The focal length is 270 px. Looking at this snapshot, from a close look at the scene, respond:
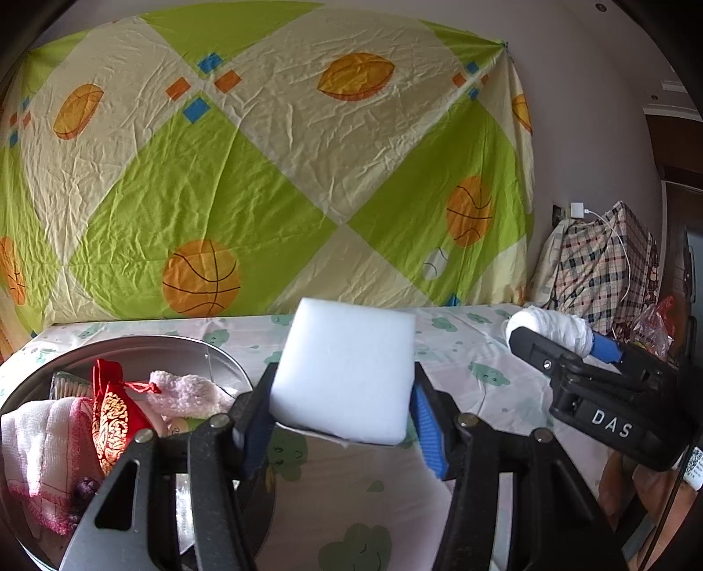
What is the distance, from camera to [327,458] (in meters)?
0.195

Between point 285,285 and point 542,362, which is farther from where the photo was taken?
point 285,285

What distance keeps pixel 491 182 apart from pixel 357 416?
2.037 ft

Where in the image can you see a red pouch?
(112, 413)

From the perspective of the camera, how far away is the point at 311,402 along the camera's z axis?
0.092 meters

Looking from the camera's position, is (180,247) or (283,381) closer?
(283,381)

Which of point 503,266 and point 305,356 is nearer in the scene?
point 305,356

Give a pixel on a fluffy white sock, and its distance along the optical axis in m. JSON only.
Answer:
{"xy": [189, 391], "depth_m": 0.166}

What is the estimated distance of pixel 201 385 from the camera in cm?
17.6

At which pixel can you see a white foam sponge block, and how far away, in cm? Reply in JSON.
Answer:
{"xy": [347, 369], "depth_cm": 10.1}

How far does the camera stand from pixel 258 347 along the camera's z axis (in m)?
0.379

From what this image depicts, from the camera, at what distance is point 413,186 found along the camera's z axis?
0.469 metres

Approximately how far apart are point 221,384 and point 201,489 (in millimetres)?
225

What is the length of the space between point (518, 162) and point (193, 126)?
694 mm

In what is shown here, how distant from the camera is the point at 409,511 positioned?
143 millimetres

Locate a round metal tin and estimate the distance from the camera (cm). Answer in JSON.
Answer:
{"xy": [132, 345], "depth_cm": 23.0}

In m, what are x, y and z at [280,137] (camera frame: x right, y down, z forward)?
(-0.101, -0.262, 0.367)

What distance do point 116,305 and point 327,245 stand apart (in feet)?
1.400

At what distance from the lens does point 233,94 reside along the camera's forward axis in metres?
0.317

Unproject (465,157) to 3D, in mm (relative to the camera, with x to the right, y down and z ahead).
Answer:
(265, -309, 479)

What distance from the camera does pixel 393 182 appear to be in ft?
1.470

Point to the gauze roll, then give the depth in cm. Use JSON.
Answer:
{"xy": [549, 332], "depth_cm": 13.4}

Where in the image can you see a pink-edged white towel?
(42, 444)
